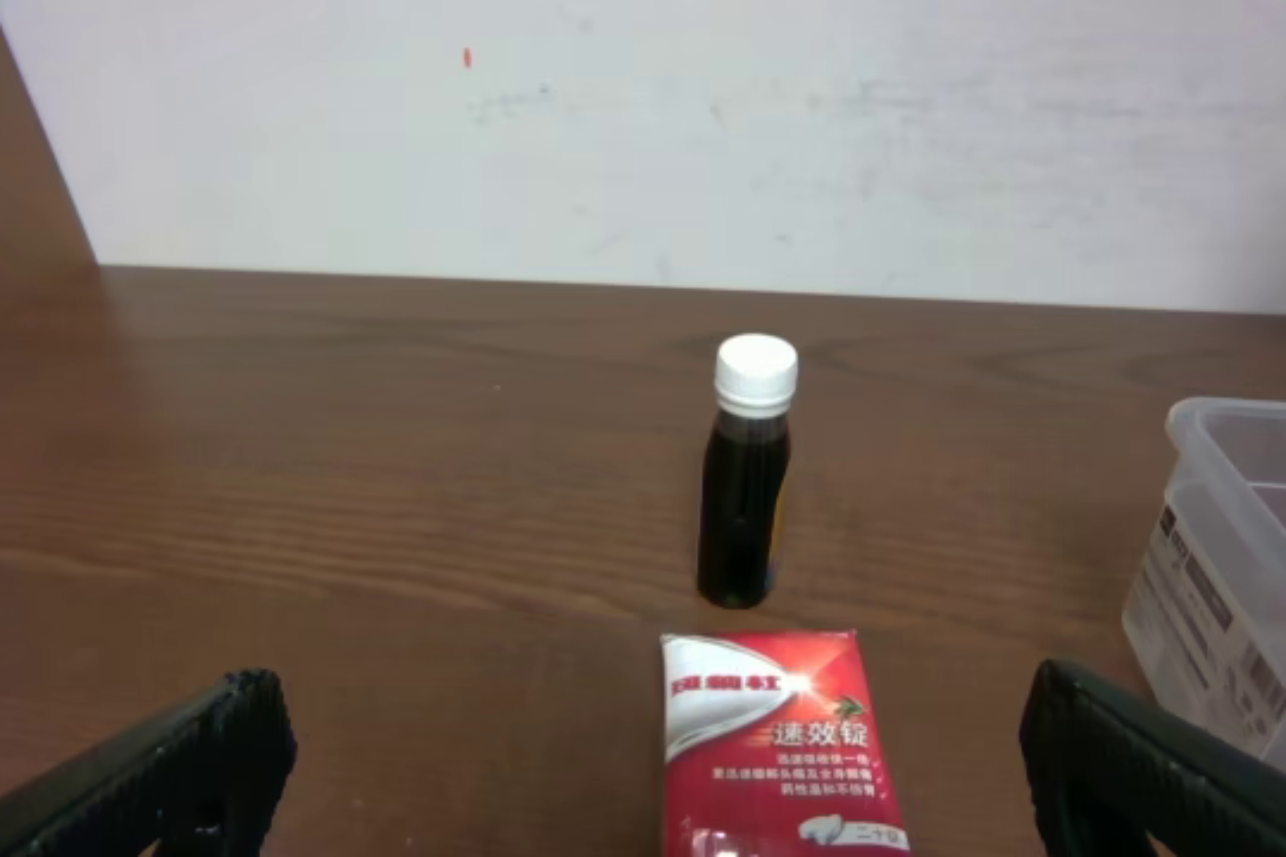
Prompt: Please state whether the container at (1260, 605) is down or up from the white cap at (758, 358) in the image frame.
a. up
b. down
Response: b

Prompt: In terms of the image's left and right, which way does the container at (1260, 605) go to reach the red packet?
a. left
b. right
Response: a

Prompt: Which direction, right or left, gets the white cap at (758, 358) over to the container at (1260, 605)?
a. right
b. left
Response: a

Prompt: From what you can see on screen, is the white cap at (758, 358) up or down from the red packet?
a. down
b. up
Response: b

